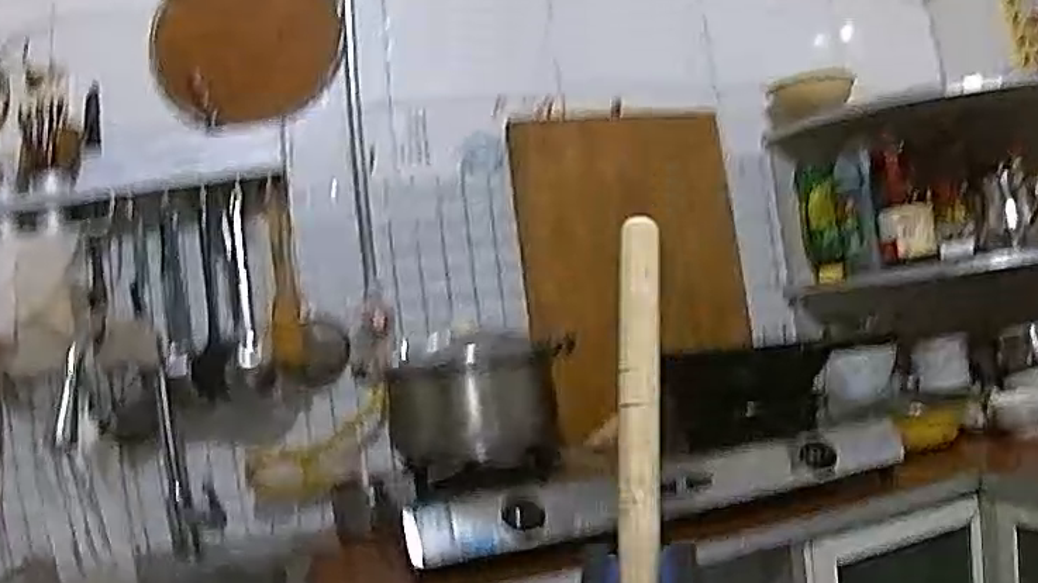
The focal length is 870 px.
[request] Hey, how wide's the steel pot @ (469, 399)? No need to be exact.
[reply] 0.2m
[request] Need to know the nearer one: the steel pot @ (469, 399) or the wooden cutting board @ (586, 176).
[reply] the steel pot
